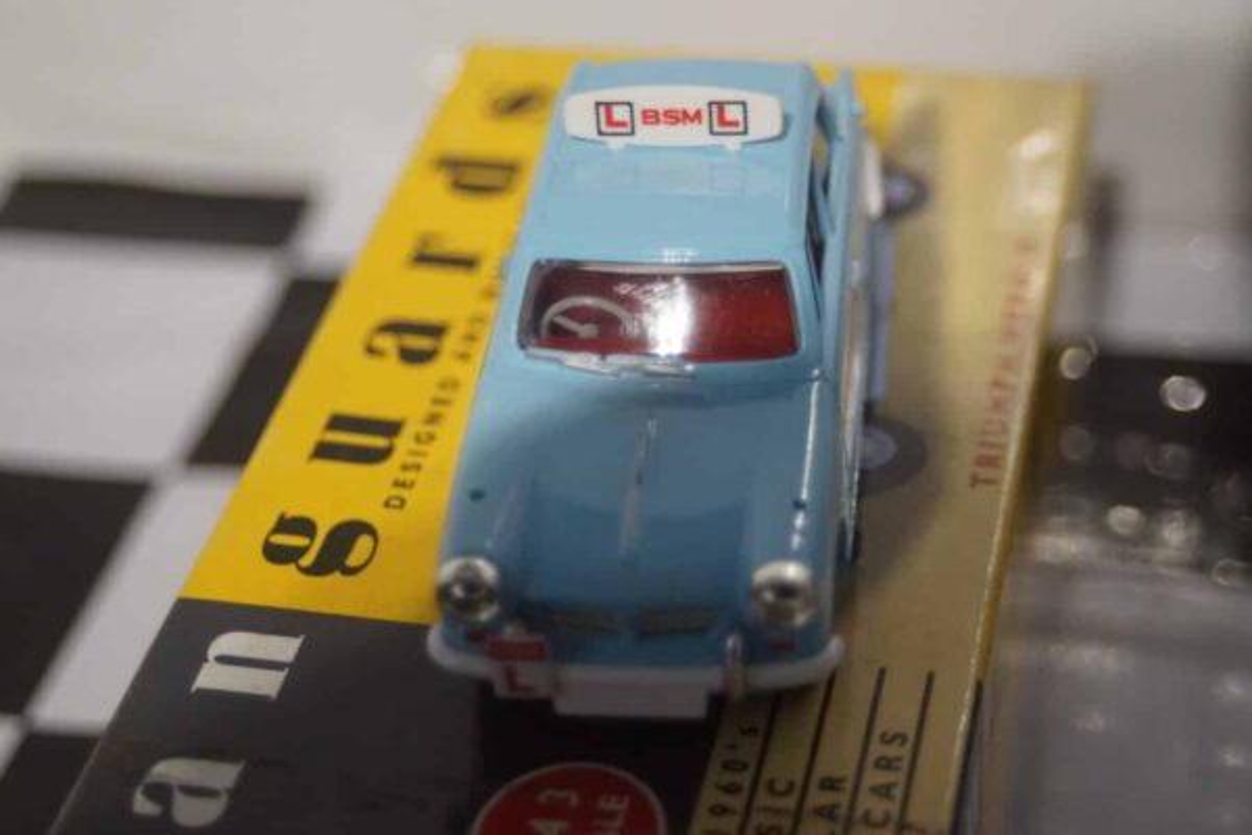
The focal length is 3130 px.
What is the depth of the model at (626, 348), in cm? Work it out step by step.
Edges: (701, 57), (626, 717)
Real size ≈ 6.3 cm
Size in pixels = √((701 − 626)² + (717 − 57)²) = 664 px
Distance = focal length × real size / size in pixels = 3130 × 6.3 / 664 = 29.7 cm
